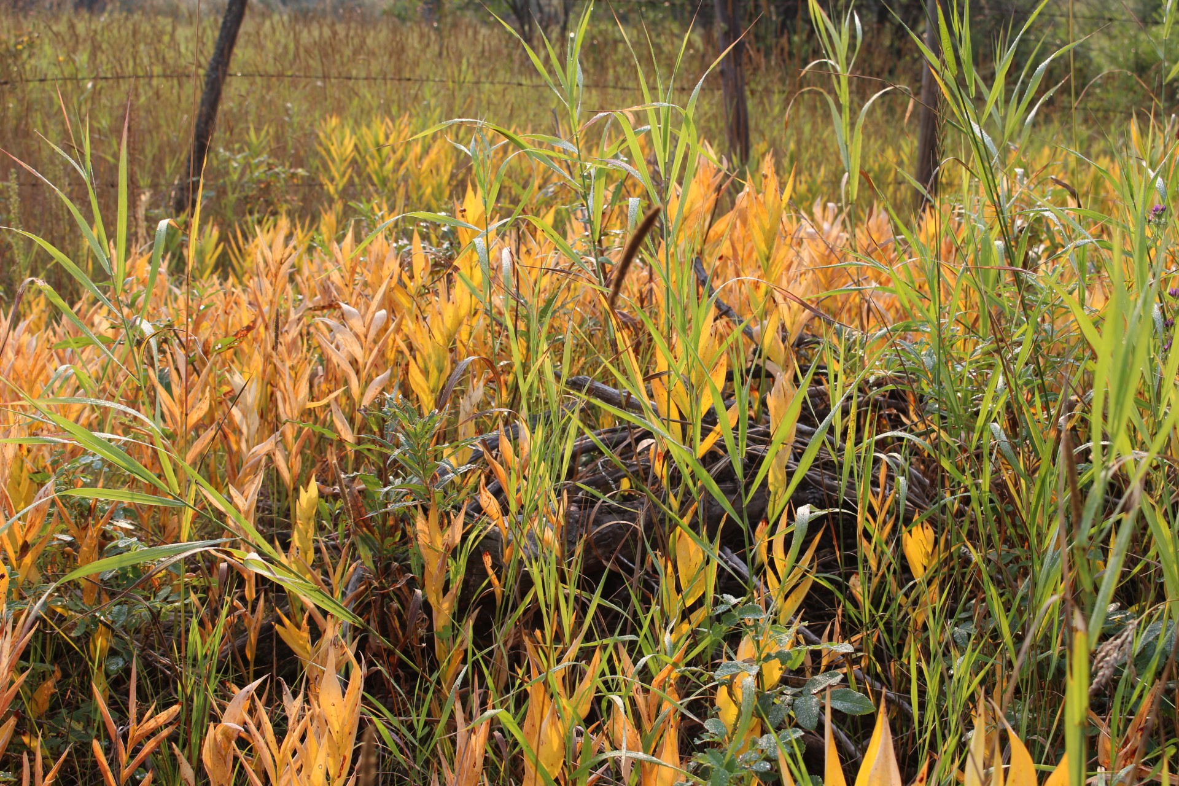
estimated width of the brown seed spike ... 0.02 m
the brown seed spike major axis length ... 0.16 m
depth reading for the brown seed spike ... 1.98 m
